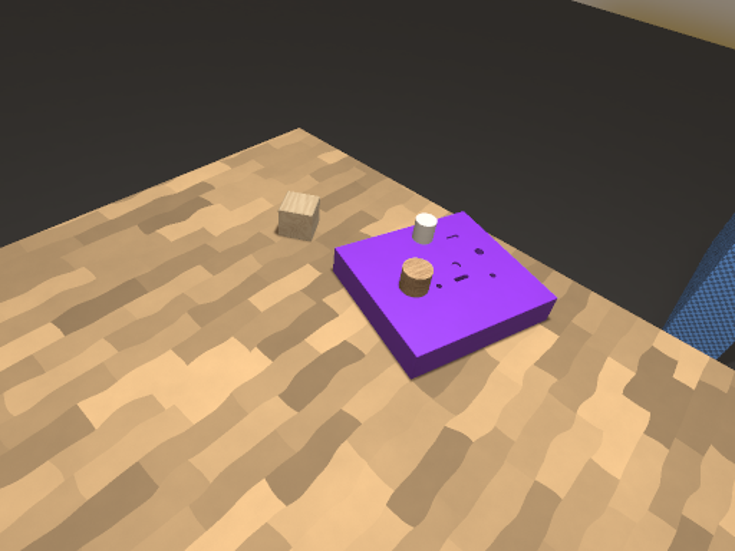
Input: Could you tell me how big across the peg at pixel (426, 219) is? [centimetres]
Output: 2.8 centimeters
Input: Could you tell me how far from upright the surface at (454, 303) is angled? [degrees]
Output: 90 deg
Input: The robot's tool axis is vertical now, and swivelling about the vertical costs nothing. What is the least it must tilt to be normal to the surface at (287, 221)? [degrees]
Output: 90 deg
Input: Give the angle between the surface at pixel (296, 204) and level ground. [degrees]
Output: 1 deg
